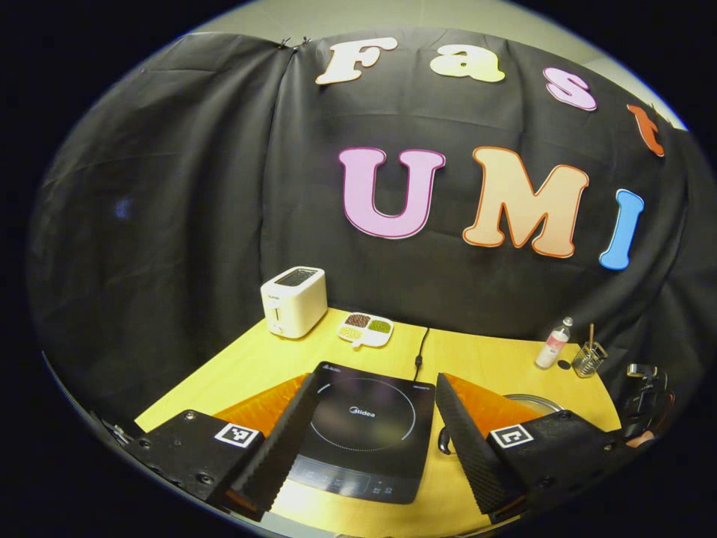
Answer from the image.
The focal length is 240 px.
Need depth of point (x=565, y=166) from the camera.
About 379 mm
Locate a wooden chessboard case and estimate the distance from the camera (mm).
No wooden chessboard case visible
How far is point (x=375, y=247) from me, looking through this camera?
About 677 mm
